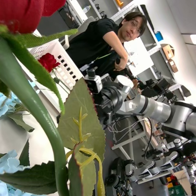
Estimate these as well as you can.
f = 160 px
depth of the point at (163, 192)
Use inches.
169 in.
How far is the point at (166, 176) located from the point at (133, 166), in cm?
191 cm.
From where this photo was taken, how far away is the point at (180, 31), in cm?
462 cm.
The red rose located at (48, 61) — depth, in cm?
74 cm.
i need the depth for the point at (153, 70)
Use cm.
464 cm.
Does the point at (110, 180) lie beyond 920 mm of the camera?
Yes.
